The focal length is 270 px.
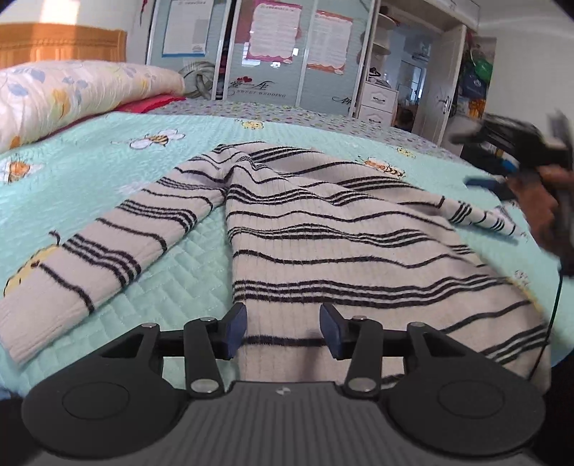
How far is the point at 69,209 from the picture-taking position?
26.5 centimetres

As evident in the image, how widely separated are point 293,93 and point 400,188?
2.23m

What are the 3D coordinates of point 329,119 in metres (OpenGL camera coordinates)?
(0.239, 0.631, -1.246)

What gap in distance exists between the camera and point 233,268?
0.22m

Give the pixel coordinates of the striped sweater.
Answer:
[323, 229]

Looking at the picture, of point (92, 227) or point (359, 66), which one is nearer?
point (92, 227)

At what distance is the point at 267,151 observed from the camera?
0.45m

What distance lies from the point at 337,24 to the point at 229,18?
3.240ft

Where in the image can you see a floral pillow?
(71, 93)

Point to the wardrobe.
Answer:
(272, 50)

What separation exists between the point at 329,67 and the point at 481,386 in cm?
265.7

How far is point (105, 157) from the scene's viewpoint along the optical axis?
417 mm

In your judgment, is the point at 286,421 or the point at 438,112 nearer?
the point at 286,421

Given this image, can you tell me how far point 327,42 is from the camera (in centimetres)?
192.7

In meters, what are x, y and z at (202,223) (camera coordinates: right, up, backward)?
(-0.089, 0.021, -0.286)

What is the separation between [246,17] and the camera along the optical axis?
67.90 inches

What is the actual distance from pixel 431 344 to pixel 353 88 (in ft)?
8.84

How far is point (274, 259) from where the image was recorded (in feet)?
0.77

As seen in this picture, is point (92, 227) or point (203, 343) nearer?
point (203, 343)

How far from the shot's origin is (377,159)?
0.68m
